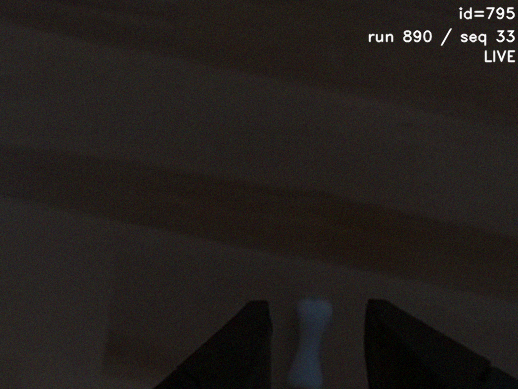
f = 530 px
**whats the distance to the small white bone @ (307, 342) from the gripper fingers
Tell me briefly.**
The separation between the fingertips and the small white bone @ (307, 342) measures 3.4 cm.

